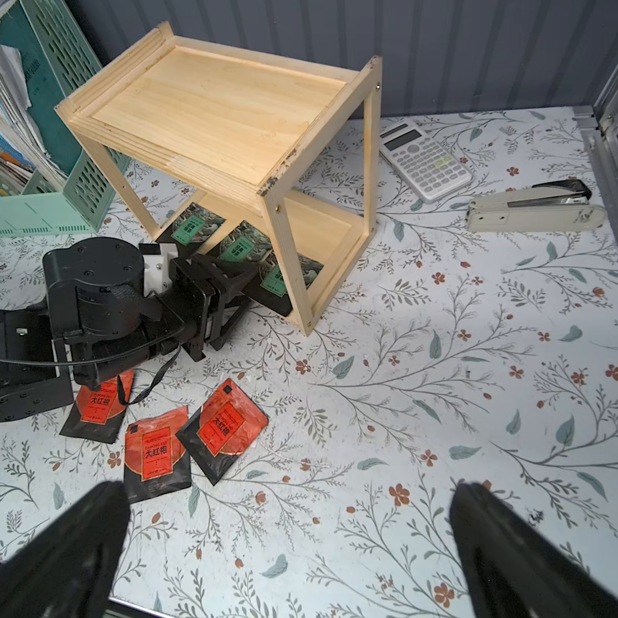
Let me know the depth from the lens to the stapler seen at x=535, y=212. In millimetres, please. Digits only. 451
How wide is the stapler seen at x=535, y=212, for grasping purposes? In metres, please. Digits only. 0.058
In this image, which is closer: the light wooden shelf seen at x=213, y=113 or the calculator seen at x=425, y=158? light wooden shelf
